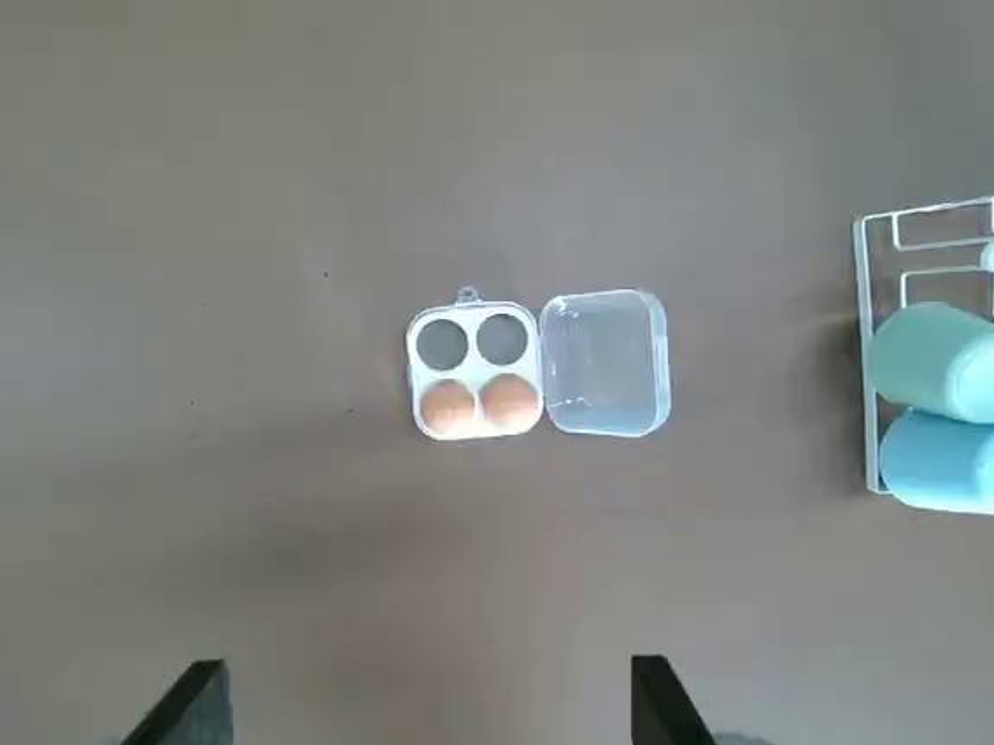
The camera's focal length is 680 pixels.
Left/right offset of the raised lid seen at (605, 365) with respect to the end effector, in inches? No need to be exact. Spell it out. Answer: Right: four inches.
In the wrist image, what vertical offset does the raised lid seen at (605, 365) have from the end effector's pointing axis, in inches? No need to be exact. Spell it out. Answer: Up: two inches.
What is the forward (approach-axis) distance from the jaw tips to the raised lid seen at (605, 365), in inches? No need to be exact. Spell it out. Answer: Fourteen inches.
